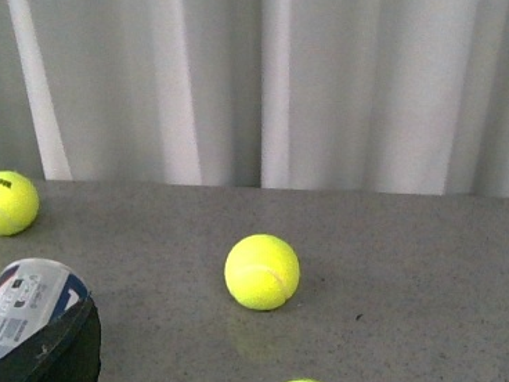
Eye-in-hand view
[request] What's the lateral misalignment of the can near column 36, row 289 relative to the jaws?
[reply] left by 192 mm
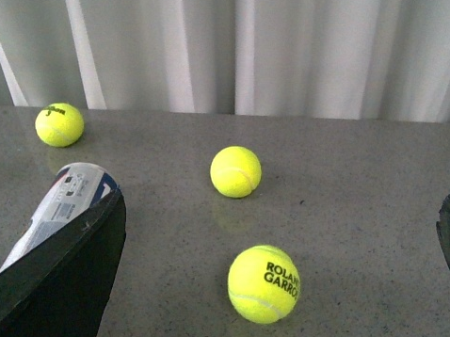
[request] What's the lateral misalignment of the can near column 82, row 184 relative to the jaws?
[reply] left by 191 mm
